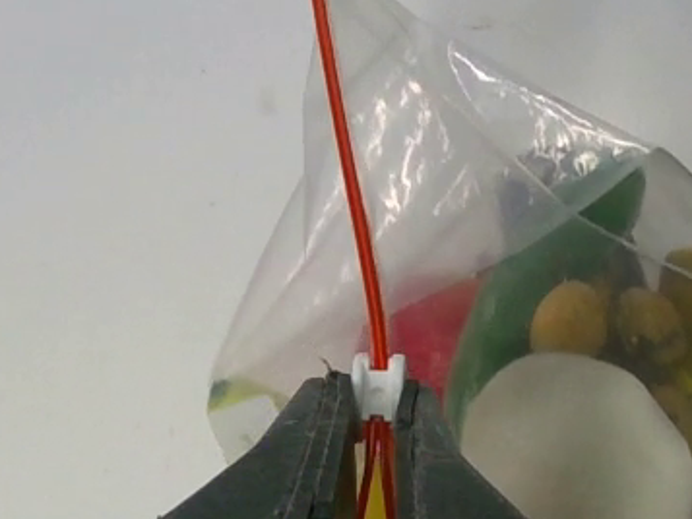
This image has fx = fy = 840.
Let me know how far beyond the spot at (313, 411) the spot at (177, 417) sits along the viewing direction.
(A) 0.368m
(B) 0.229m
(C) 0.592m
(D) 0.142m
(A) 0.368m
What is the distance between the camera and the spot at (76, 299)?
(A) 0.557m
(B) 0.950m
(A) 0.557m
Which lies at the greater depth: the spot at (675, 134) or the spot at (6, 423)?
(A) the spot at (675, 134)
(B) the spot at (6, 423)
(B) the spot at (6, 423)
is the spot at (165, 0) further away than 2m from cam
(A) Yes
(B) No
(B) No
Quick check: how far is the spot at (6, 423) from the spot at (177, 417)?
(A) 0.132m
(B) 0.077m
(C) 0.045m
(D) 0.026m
(A) 0.132m
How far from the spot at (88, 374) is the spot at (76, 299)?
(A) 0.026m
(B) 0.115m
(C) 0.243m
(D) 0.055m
(D) 0.055m
